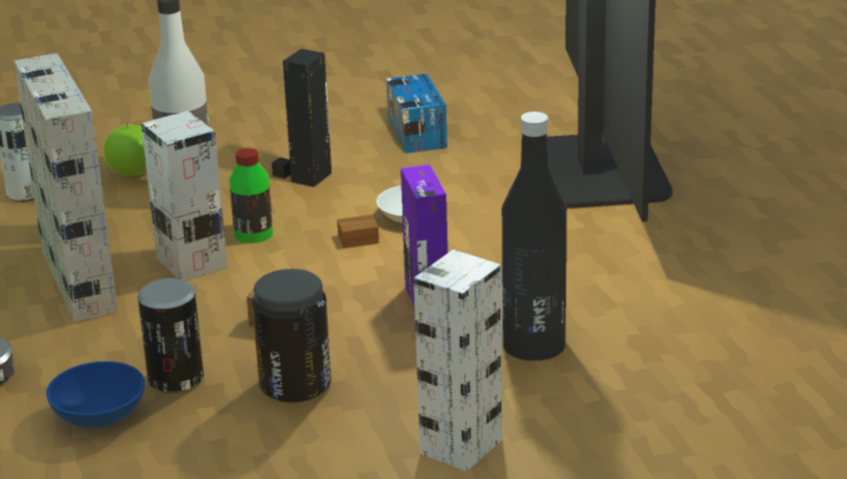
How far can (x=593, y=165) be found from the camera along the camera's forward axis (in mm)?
2509

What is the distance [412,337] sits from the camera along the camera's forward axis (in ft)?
7.078

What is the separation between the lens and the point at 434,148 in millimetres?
2623

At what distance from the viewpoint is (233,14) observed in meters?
3.141

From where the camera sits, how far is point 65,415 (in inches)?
77.62

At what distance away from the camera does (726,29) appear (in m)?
3.011

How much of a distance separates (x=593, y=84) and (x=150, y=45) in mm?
915

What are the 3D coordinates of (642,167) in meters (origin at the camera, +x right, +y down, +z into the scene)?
(0.276, -0.091, 2.221)

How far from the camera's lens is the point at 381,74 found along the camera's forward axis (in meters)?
2.883

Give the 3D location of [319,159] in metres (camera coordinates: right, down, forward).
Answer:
(-0.149, -0.115, 2.521)

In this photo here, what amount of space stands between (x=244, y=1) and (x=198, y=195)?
39.95 inches

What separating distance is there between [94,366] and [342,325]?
1.029 feet

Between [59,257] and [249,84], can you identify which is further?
[249,84]

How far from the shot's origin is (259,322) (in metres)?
2.000

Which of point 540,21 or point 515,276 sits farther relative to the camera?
point 540,21

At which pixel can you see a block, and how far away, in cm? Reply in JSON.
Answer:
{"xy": [281, 168], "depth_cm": 254.8}

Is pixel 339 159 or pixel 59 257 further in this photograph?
pixel 339 159

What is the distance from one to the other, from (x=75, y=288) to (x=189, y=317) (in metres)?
0.235
